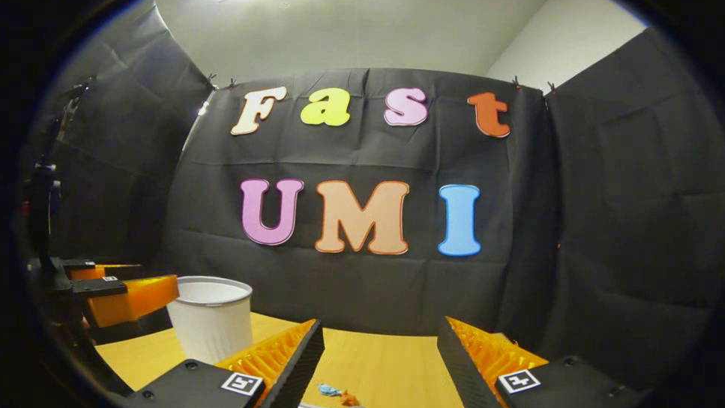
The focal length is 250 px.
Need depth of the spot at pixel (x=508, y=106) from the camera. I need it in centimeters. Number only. 93.6
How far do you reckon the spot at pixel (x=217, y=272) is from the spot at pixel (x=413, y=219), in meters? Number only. 0.840
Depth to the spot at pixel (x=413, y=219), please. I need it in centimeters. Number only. 83.9
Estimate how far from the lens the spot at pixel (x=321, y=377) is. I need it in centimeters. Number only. 40.4
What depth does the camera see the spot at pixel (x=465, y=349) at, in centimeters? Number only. 9.0
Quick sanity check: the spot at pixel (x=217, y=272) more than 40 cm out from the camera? yep
